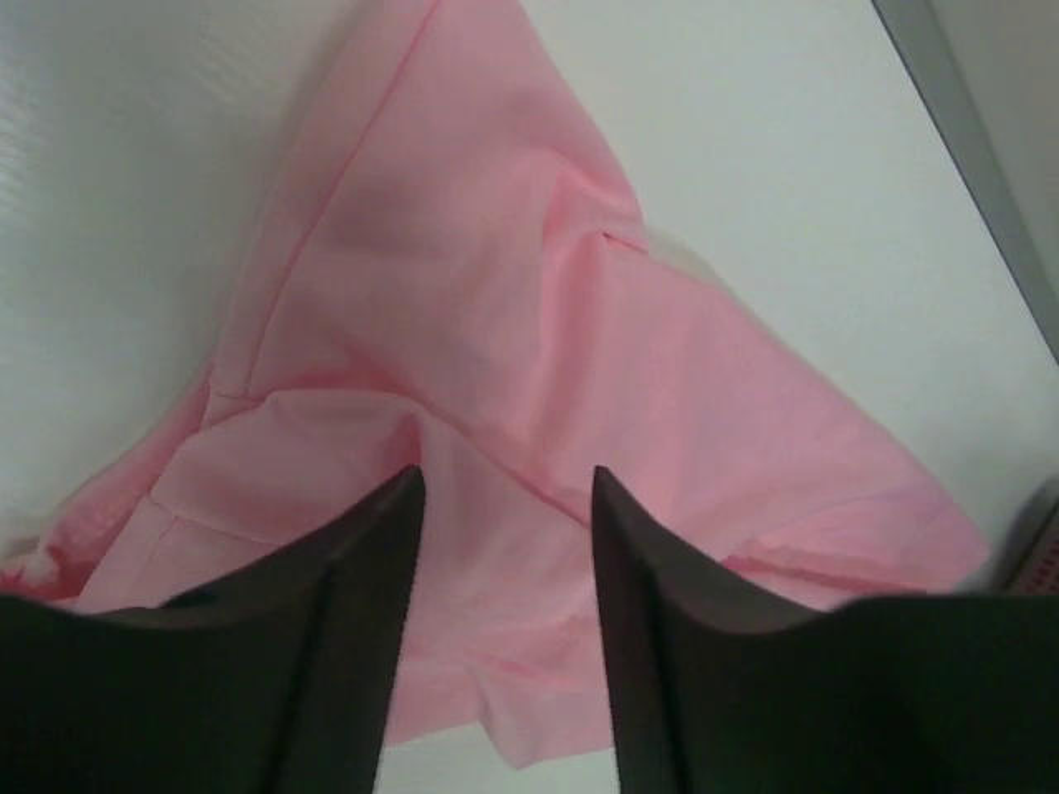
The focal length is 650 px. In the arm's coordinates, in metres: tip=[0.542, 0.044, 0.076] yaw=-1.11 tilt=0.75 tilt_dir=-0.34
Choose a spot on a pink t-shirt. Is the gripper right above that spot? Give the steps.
Pink t-shirt: at (530, 331)
Spot straight below the gripper: (428, 418)
Gap right in the picture: about 0.040 m
Gap up in the picture: about 0.017 m
Picture right, in the arm's axes = (cos(yaw), sin(yaw)) = (cos(-1.11), sin(-1.11)) = (0.445, -0.896)
Picture up, in the arm's axes = (-sin(yaw), cos(yaw)) = (0.896, 0.445)
Move = gap right * picture right + gap up * picture up = 0.040 * (0.445, -0.896) + 0.017 * (0.896, 0.445) = (0.033, -0.028) m
Target = tip + move = (0.542, 0.044) + (0.033, -0.028) = (0.575, 0.016) m
Length of the move = sqrt(0.033^2 + (-0.028)^2) = 0.043 m
Lined up (within 0.02 m)? 0.043 >= 0.02, so no
